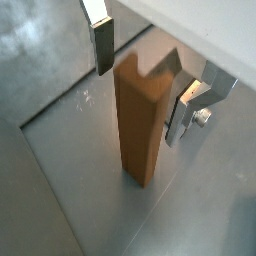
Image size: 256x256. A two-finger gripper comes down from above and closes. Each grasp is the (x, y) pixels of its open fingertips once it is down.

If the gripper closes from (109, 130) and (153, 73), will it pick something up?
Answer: Yes

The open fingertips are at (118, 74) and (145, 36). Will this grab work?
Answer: No

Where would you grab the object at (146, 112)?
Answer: [[113, 91], [167, 124]]

